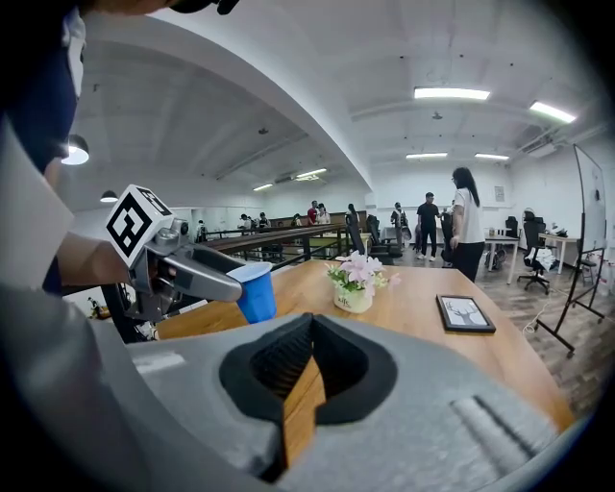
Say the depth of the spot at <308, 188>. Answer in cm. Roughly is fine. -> Looks like 592 centimeters.
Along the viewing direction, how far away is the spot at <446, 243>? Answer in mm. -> It's 2032 millimeters away.
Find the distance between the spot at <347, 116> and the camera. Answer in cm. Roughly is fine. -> About 258 centimeters.
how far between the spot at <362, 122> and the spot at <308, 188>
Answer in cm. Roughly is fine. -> The distance is about 341 centimeters.
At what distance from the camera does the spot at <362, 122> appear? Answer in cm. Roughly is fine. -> Looks like 288 centimeters.
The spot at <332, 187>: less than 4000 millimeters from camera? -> no
